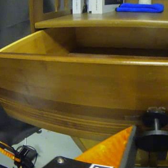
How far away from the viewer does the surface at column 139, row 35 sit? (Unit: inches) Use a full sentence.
From where the picture was taken, the surface at column 139, row 35 is about 16.1 in away.
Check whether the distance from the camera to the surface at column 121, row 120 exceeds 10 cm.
Yes.
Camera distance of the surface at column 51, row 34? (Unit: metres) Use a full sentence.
Looking through the camera, the surface at column 51, row 34 is about 0.363 m away.
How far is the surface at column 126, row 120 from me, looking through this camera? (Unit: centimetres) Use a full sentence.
Along the camera's viewing axis, the surface at column 126, row 120 is 16.5 cm out.
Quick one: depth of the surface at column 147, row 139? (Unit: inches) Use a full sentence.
From the lens, the surface at column 147, row 139 is about 4.6 in away.
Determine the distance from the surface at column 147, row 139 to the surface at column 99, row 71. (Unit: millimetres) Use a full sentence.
A straight line from the surface at column 147, row 139 to the surface at column 99, row 71 would be 79 mm long.
